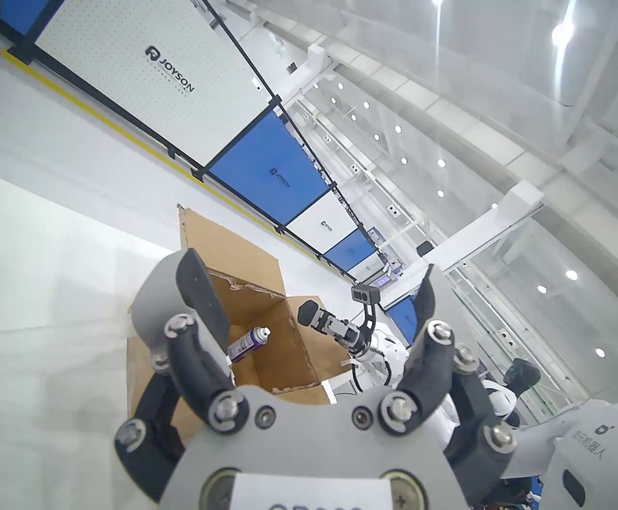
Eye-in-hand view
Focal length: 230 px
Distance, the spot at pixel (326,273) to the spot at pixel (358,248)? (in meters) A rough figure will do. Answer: 1.13 meters.
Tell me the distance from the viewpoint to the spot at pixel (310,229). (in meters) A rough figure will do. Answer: 4.05 meters.
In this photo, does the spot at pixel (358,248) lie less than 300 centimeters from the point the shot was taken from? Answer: Nope.
